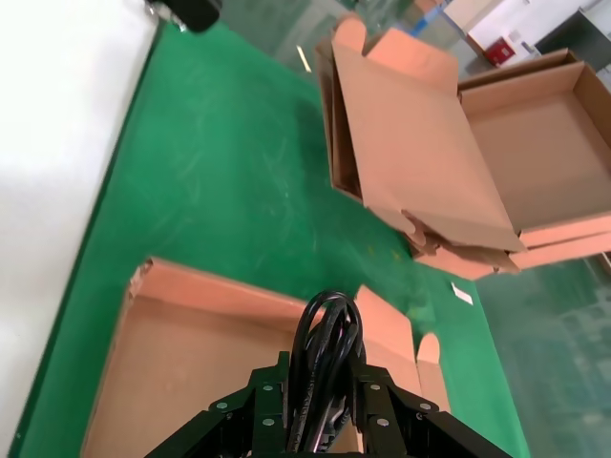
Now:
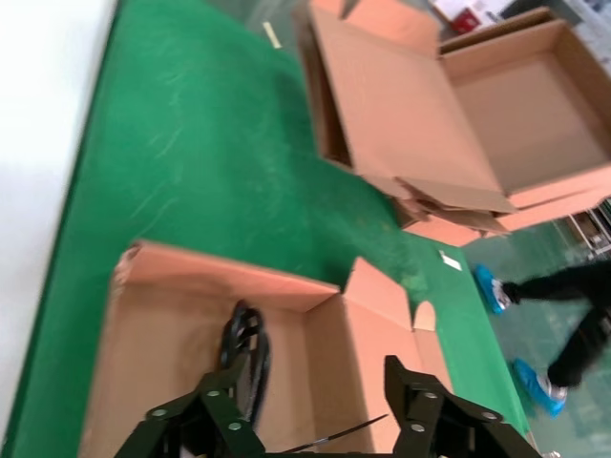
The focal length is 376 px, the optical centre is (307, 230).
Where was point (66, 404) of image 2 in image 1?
[72, 405]
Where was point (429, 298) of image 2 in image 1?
[435, 330]
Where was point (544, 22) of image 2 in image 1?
[566, 64]
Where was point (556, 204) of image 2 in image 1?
[569, 245]
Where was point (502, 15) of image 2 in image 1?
[537, 47]
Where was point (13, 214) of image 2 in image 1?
[44, 225]
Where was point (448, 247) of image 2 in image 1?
[460, 280]
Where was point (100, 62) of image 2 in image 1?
[135, 88]
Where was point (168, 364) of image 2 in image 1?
[169, 376]
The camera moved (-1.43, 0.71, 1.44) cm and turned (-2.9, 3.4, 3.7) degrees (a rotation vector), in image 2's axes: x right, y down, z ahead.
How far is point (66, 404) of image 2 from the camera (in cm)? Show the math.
In image 1: (72, 405)
Lens distortion: small
Without the rotation = (72, 405) rotated by (2.9, -3.4, -3.7) degrees = (57, 404)
Parallax in x = 57 − 66 = -9 px, too small to triangulate
Depth ≈ 21.3 cm
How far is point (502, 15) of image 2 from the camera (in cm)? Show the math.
In image 1: (537, 47)
Lens distortion: small
Without the rotation = (537, 47) rotated by (2.9, -3.4, -3.7) degrees = (500, 16)
Parallax in x = 500 − 502 = -2 px, too small to triangulate
Depth ≈ 597.2 cm
